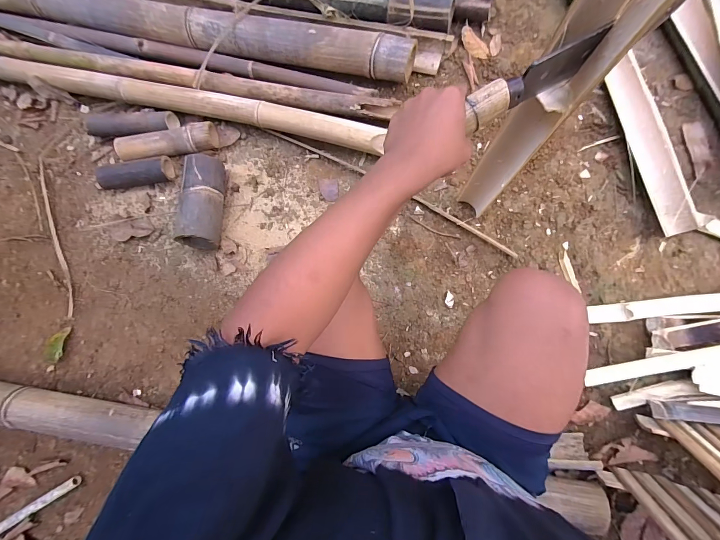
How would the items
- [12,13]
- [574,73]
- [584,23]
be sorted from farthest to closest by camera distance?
1. [12,13]
2. [574,73]
3. [584,23]

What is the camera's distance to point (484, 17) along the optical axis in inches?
33.43

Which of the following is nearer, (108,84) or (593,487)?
(593,487)

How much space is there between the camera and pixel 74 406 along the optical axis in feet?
2.48

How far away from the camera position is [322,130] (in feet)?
2.66

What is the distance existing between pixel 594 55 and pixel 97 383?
1182mm

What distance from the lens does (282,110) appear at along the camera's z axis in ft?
2.73

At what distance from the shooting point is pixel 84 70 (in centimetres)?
89.8

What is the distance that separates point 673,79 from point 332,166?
34.14 inches

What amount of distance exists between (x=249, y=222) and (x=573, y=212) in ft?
2.60

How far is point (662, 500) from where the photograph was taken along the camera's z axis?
0.61 meters

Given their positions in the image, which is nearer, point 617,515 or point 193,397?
point 193,397

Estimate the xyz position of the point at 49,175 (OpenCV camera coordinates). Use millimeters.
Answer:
(-864, -264, 916)

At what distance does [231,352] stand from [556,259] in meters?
0.77

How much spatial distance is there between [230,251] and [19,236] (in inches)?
23.88

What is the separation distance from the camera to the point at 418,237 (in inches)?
31.60

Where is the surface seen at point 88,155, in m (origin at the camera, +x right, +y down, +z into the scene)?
(-0.765, -0.324, 0.929)

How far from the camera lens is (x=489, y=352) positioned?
41.1 centimetres

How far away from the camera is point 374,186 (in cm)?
30.0

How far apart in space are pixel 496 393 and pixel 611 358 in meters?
0.52

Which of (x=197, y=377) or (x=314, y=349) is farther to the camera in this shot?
(x=314, y=349)

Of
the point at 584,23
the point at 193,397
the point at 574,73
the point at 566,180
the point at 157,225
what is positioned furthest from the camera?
the point at 157,225

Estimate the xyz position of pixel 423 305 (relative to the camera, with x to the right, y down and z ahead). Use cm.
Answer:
(15.3, 8.6, 79.7)
